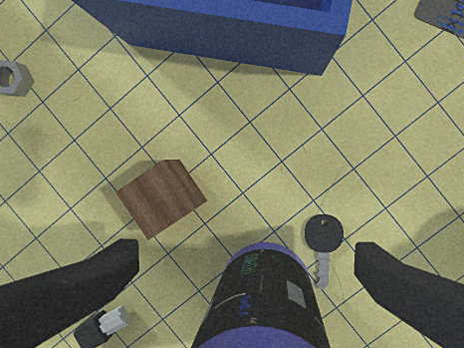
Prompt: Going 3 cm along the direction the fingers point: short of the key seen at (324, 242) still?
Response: Yes.

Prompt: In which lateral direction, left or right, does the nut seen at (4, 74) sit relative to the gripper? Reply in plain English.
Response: The answer is left.

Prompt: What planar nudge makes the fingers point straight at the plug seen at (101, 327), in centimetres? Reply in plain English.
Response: Go 9.1 cm left and 6.0 cm down.

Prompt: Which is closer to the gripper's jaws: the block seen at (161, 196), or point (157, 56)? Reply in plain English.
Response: It would be the block seen at (161, 196).

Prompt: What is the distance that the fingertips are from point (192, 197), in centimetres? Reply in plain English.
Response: About 4.9 cm straight-line.

